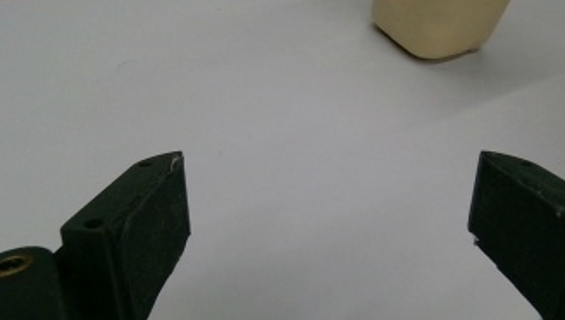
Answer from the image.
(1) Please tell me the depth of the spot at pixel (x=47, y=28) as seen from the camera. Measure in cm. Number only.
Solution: 28.6
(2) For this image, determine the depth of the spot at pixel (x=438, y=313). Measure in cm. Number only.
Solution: 15.9
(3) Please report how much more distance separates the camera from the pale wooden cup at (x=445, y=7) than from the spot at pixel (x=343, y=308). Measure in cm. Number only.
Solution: 9.8
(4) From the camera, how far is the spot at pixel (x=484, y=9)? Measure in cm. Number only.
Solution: 26.8
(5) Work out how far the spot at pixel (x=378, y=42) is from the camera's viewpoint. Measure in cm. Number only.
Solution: 31.1
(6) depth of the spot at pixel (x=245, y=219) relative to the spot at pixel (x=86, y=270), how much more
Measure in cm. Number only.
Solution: 11.6
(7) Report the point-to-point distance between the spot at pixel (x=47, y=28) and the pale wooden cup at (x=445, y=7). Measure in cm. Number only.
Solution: 28.7
